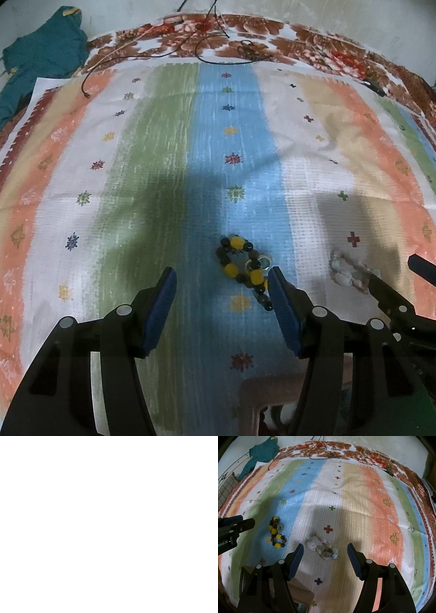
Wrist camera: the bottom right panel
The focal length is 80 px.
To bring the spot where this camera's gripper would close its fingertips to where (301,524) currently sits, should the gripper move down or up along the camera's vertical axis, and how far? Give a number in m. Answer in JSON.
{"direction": "up", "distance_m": 0.037}

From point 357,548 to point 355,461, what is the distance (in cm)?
52.9

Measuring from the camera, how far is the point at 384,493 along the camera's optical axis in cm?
26.4

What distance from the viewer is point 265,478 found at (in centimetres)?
30.8

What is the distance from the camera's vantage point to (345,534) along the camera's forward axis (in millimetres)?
184

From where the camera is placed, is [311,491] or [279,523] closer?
[279,523]

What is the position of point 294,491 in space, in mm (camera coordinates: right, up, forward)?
(-109, 110, 248)

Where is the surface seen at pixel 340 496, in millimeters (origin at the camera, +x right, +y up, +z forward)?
(39, 81, 230)

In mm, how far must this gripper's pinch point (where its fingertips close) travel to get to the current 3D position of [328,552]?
39

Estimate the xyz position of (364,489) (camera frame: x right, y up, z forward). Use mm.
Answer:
(132, 128, 259)

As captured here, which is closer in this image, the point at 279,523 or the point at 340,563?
the point at 340,563

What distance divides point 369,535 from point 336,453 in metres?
0.601

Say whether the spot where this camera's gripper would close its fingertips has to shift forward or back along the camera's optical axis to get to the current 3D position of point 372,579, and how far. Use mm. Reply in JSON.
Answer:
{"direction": "back", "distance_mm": 79}

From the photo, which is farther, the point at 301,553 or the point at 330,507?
the point at 330,507

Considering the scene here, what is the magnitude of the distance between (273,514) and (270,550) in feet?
0.344

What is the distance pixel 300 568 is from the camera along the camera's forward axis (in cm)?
14.9

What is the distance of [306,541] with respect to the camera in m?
0.175

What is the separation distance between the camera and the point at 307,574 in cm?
14.4

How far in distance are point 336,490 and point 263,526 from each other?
241 mm

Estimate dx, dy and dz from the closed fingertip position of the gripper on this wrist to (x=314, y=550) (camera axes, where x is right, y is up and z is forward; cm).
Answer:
(-2.7, -1.7, 3.7)

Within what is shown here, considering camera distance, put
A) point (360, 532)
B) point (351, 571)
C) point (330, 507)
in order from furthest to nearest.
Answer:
point (330, 507) → point (360, 532) → point (351, 571)

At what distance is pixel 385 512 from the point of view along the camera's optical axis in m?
0.217

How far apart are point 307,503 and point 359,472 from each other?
0.303 metres

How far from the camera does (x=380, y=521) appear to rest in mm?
200

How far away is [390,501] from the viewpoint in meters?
0.243

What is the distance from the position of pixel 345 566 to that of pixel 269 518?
0.762 ft

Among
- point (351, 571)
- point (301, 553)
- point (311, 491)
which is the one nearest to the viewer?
point (301, 553)
